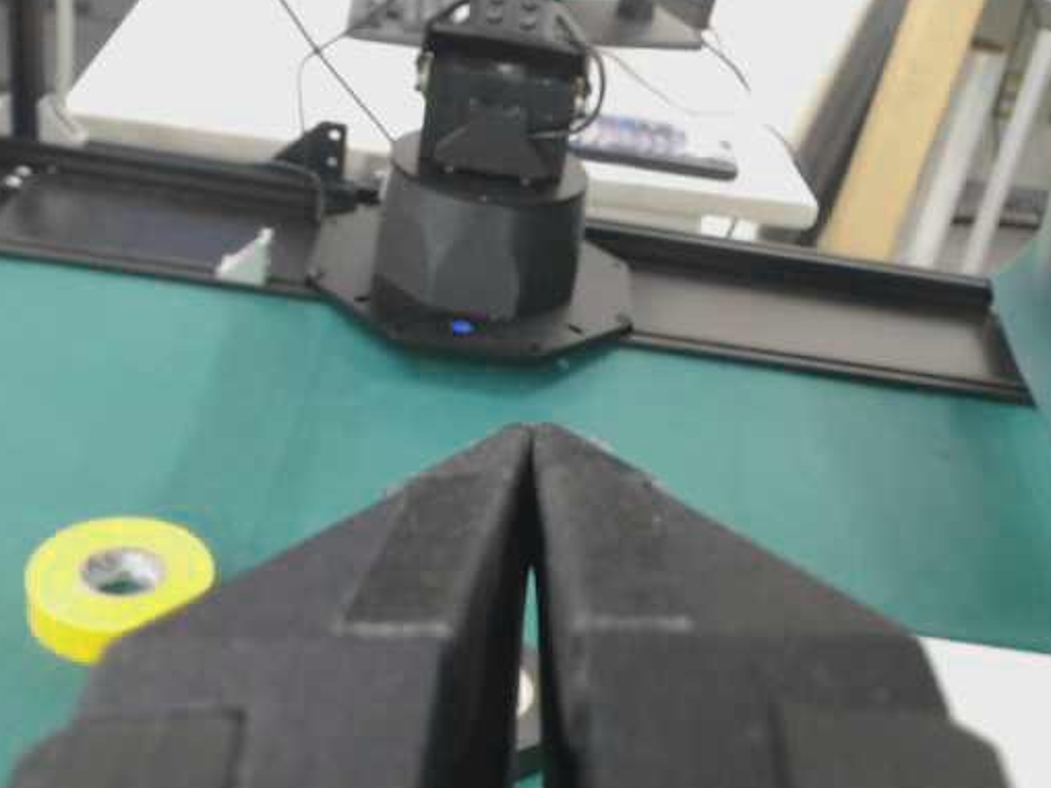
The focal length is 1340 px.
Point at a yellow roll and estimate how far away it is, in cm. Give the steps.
Pixel: (108, 576)
Edges: (30, 626), (185, 530)
Size in pixels = √((185 - 30)² + (626 - 530)²) = 182 px
True size ≈ 7.5 cm
Depth = focal length · true size / size in pixels = 1340 · 7.5 / 182 = 55.2 cm
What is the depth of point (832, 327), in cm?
88.0
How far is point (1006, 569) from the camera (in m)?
0.683
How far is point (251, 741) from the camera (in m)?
0.079
